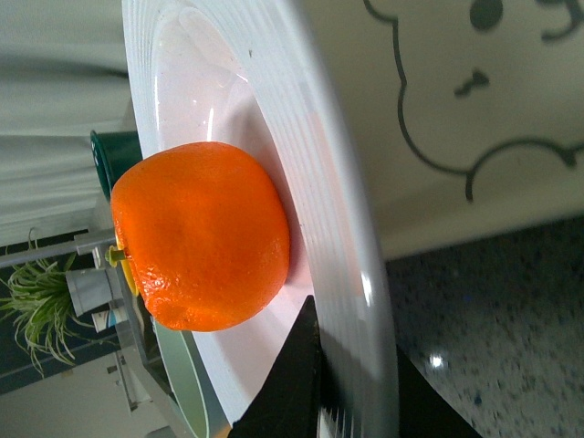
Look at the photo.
pixel 437,314 depth: 140 millimetres.
measured depth of pixel 138,189: 124 millimetres.
foreground pick, pixel 568,251 vs pixel 185,211: Pixel 568,251.
pixel 128,24 depth estimate: 162 millimetres.
viewer distance to pixel 269,257: 130 millimetres.
